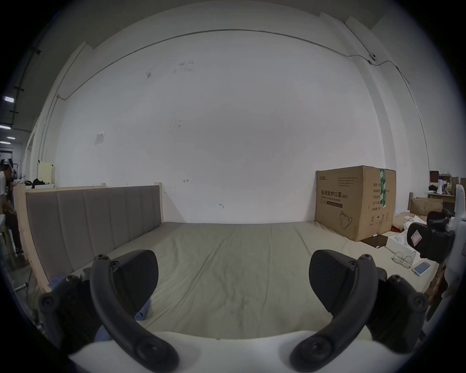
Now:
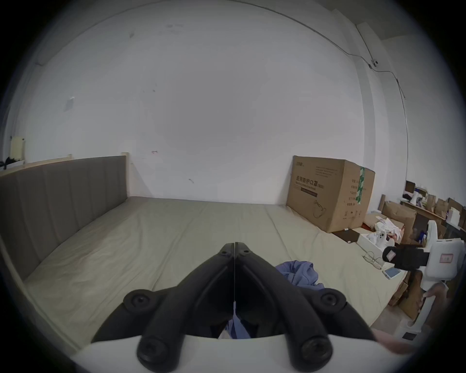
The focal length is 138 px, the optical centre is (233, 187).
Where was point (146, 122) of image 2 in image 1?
[175, 154]
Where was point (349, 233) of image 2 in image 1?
[378, 238]
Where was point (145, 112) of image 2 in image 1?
[173, 145]
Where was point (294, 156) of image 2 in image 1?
[317, 172]
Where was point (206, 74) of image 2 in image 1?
[223, 106]
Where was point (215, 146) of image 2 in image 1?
[241, 171]
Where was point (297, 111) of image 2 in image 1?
[312, 126]
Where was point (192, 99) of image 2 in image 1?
[214, 130]
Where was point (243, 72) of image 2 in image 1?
[255, 98]
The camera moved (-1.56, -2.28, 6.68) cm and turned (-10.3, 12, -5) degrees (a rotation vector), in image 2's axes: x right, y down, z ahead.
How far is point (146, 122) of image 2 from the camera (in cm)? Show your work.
Match in image 1: (175, 154)
Lens distortion: too large to triangulate
Depth by eye ~ 94.7 cm
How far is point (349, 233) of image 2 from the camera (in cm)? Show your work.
Match in image 1: (378, 238)
Lens distortion: too large to triangulate
Depth by eye ~ 73.3 cm
